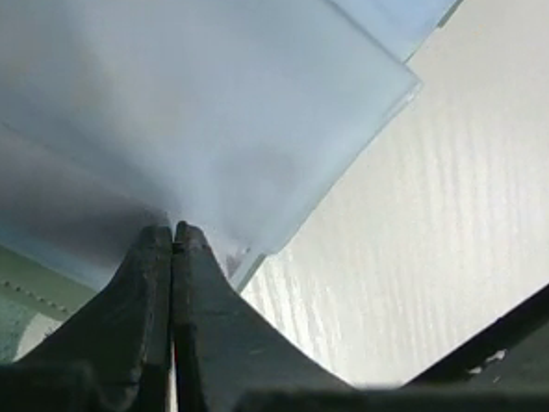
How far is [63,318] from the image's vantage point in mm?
148

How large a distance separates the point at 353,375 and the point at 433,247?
4.3 cm

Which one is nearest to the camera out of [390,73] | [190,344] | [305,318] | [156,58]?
[190,344]

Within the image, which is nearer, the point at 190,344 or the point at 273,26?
the point at 190,344

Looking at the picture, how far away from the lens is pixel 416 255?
0.209 meters

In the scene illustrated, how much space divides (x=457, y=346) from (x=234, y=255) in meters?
0.101

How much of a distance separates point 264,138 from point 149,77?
31 millimetres

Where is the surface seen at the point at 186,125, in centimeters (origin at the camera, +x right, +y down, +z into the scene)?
(-1.8, -1.6, 14.2)

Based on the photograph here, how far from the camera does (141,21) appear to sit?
12.9cm

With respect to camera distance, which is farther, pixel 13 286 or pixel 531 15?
pixel 531 15

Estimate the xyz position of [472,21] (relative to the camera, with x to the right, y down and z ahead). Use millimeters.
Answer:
(49, -46, 185)

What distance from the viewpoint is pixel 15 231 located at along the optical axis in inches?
5.26

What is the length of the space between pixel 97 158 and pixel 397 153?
8.4 centimetres

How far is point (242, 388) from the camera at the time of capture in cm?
7.1

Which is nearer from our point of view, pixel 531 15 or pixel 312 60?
pixel 312 60

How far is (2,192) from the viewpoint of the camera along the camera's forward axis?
0.423ft

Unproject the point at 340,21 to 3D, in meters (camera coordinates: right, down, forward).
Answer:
(0.014, -0.039, 0.153)

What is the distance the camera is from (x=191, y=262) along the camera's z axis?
0.120 metres

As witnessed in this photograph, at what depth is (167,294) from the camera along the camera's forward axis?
106 mm

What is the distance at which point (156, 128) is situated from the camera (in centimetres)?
13.9

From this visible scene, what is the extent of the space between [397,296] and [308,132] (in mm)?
71

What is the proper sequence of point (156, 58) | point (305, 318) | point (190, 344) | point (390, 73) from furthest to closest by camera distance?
point (305, 318)
point (390, 73)
point (156, 58)
point (190, 344)

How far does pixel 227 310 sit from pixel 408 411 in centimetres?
6.5
